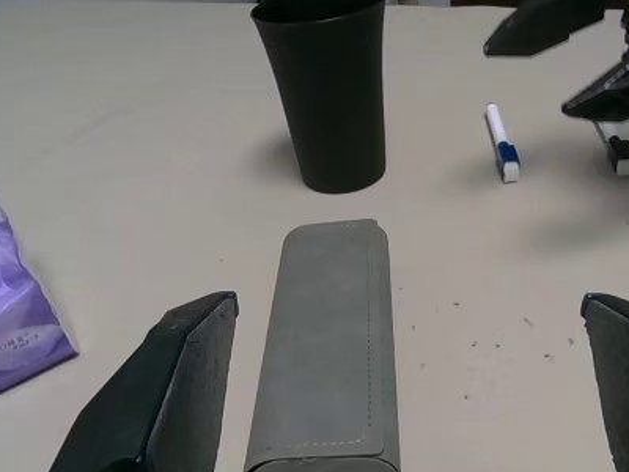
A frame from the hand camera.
The depth of the surface at (85, 313) exceeds that of the surface at (293, 422) by 124 millimeters.
As far as I can tell, the surface at (44, 403) is 303 millimeters from the camera.
The surface at (349, 395) lies at roughly 239 millimeters from the camera.
